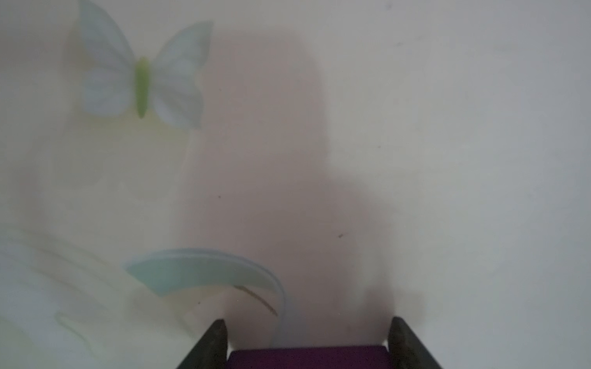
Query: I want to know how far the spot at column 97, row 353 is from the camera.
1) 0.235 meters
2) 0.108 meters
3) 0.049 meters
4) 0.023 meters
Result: 2) 0.108 meters
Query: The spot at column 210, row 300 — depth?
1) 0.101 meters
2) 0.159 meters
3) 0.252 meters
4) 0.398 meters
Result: 1) 0.101 meters
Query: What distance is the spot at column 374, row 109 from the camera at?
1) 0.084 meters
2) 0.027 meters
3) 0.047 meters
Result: 1) 0.084 meters
